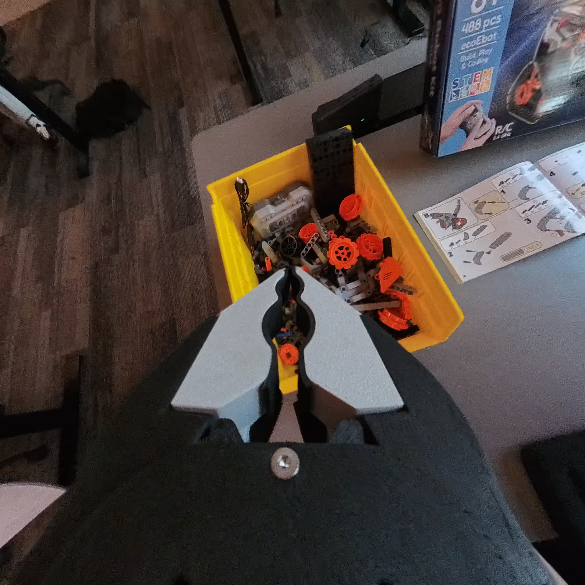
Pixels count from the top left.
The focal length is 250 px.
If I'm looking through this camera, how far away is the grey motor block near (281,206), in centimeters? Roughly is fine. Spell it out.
Thirty-six centimetres.
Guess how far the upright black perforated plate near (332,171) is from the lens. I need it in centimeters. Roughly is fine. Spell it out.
Thirty-four centimetres.
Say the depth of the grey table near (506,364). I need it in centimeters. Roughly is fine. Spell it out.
Thirty centimetres.
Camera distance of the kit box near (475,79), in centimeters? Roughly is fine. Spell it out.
Thirty-one centimetres.
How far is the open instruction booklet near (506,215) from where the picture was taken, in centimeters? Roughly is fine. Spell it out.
Thirty-four centimetres.
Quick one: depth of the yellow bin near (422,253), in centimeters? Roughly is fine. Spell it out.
Twenty-six centimetres.
